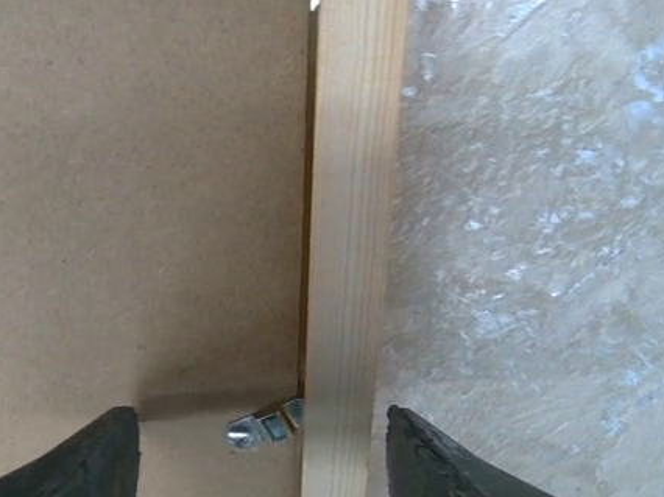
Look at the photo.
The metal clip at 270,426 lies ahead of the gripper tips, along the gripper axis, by 0.007 m.
